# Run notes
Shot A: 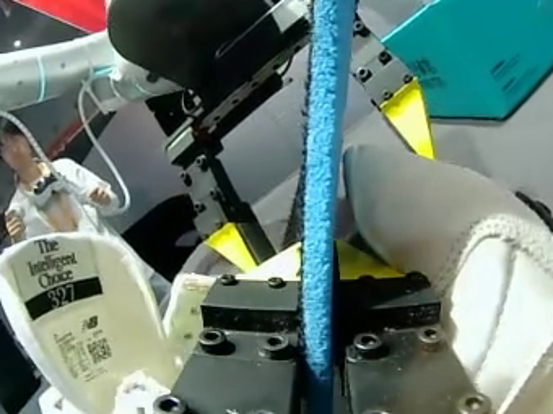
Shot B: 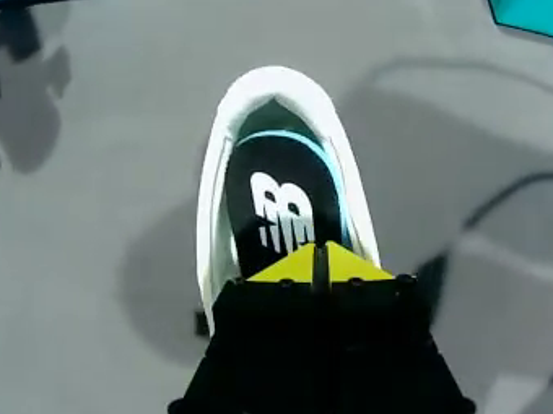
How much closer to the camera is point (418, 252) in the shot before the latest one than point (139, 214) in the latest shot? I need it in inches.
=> 5.8 inches
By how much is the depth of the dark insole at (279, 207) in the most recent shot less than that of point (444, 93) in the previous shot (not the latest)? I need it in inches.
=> 8.0 inches
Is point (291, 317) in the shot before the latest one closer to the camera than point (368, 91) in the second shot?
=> yes
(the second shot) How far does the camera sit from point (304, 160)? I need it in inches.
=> 5.9 inches
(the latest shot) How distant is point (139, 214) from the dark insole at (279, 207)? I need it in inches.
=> 5.1 inches
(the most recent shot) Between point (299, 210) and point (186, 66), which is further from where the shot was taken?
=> point (186, 66)
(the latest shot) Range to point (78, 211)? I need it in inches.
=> 9.5 inches
